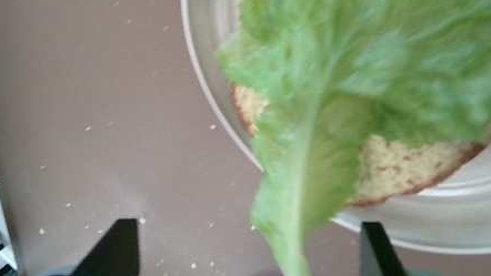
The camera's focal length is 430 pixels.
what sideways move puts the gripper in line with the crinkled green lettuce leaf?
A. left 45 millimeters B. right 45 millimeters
B.
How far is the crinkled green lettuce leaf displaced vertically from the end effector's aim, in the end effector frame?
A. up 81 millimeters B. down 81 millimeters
A.
